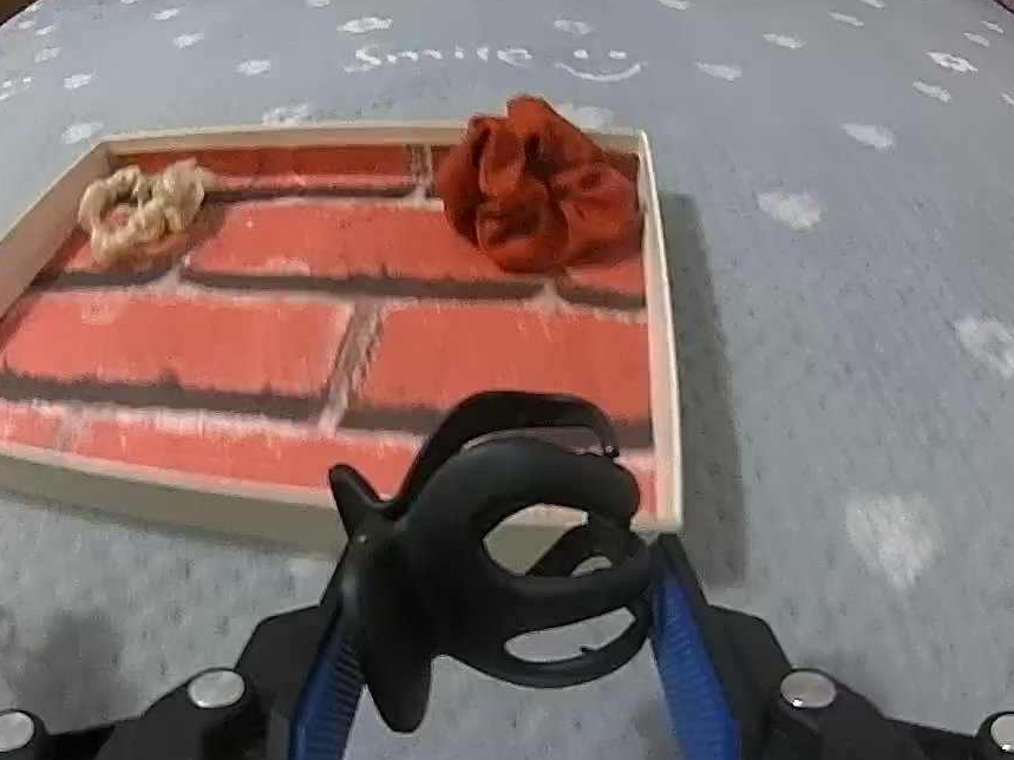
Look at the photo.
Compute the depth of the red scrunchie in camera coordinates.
31.5 cm
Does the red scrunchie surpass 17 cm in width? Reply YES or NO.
NO
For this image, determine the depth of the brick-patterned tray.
27.9 cm
